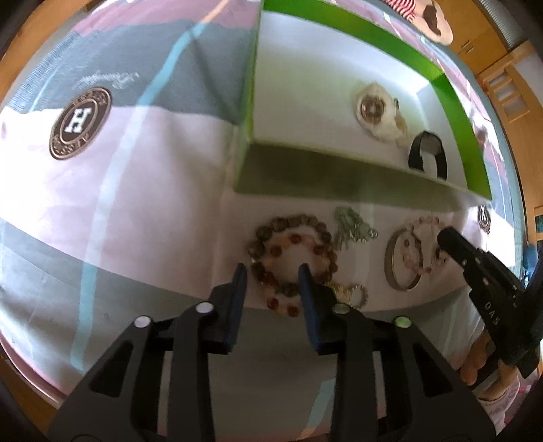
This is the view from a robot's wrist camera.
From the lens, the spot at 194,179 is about 0.135 m away.
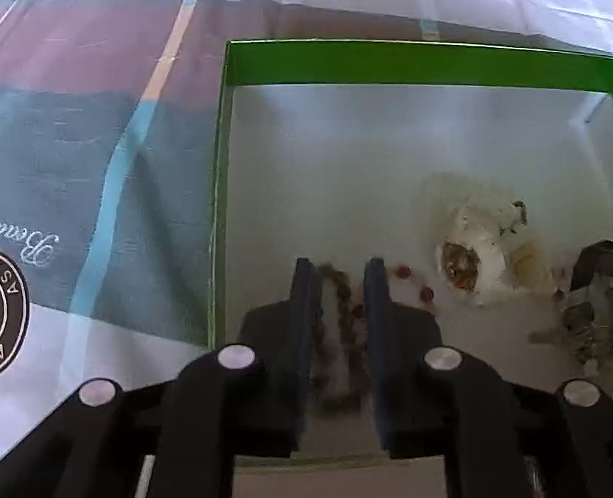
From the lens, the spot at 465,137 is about 0.284 m away.
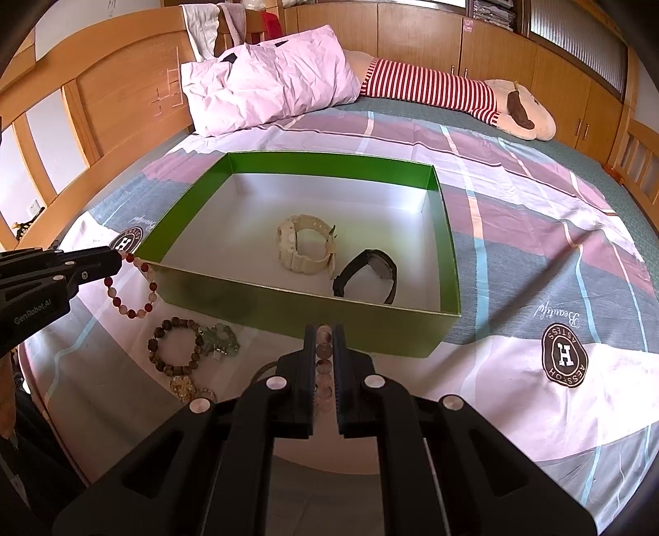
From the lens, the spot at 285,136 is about 0.512 m away.
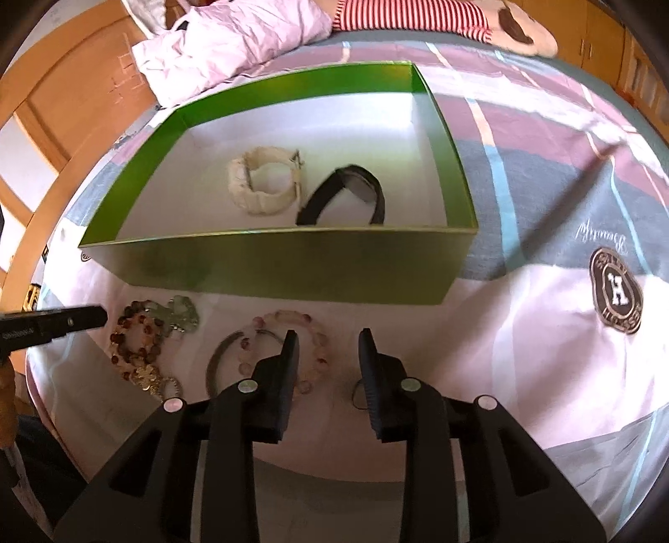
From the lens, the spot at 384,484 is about 0.097 m away.
